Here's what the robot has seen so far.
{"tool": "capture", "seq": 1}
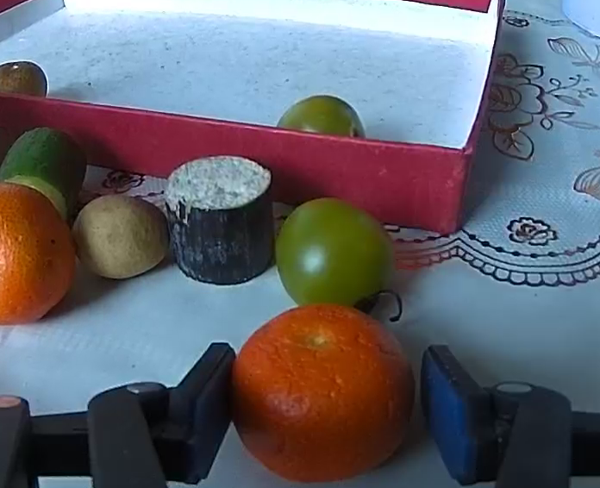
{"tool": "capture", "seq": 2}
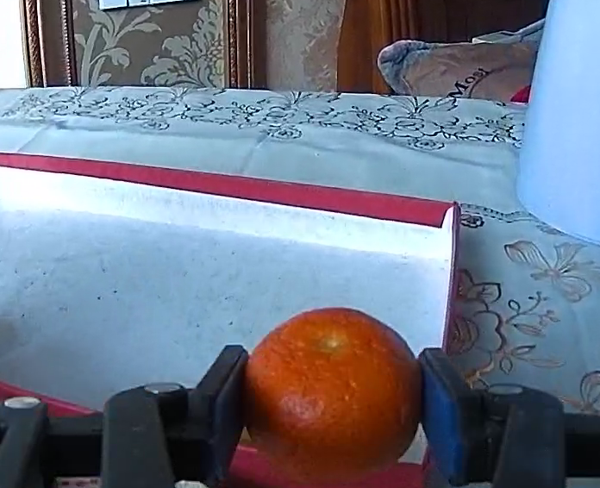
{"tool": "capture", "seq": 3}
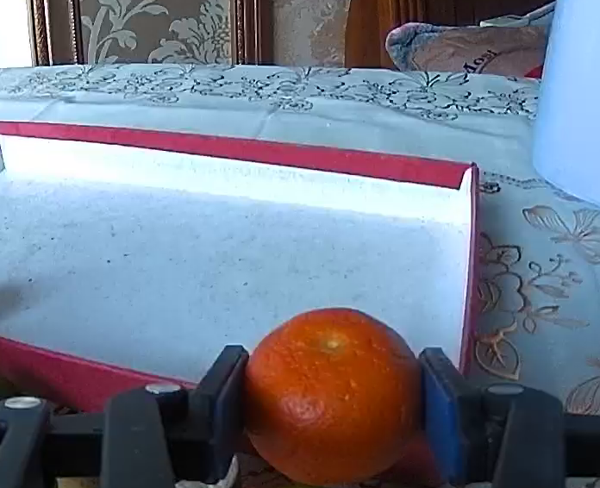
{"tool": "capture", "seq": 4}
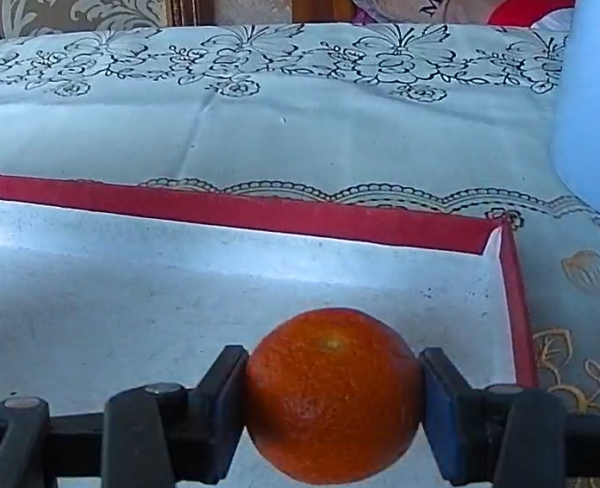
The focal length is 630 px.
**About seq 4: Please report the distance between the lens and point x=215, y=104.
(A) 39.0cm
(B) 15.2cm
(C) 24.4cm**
(A) 39.0cm

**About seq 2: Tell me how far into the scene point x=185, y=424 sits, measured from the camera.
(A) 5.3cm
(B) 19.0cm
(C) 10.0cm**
(C) 10.0cm

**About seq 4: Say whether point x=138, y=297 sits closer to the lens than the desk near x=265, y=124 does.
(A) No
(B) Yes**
(B) Yes

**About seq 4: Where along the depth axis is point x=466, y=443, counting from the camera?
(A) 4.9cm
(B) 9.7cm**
(B) 9.7cm

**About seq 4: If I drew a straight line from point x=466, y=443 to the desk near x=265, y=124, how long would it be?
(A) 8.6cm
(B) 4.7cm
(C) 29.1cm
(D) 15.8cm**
(C) 29.1cm

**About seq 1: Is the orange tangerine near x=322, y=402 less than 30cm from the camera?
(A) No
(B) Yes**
(B) Yes

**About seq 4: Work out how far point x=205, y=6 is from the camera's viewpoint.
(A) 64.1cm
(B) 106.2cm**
(B) 106.2cm

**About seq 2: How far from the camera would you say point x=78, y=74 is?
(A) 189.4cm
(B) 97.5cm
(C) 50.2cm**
(B) 97.5cm

